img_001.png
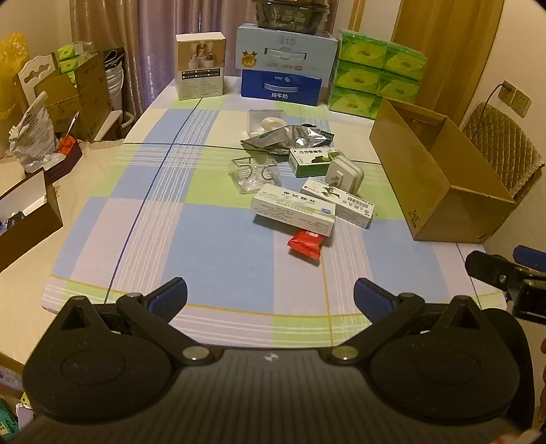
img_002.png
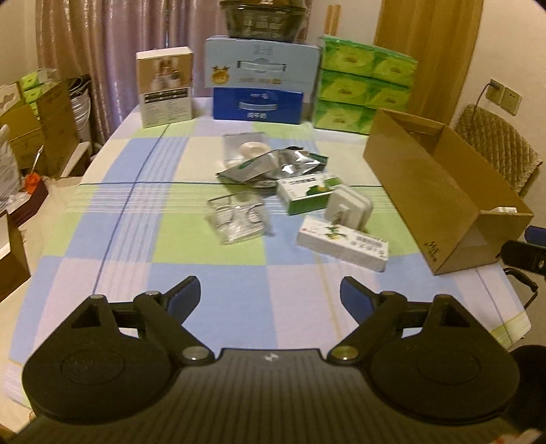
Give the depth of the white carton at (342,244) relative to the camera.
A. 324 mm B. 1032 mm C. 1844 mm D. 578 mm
A. 324 mm
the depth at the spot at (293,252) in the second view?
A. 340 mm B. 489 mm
A. 340 mm
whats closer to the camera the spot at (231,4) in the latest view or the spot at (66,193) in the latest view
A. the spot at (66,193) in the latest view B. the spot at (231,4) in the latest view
B. the spot at (231,4) in the latest view
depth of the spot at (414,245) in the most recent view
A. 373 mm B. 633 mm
A. 373 mm
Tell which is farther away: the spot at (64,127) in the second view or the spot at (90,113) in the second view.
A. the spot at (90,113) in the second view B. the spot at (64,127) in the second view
A. the spot at (90,113) in the second view
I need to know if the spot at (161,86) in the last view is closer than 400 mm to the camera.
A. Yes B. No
B. No
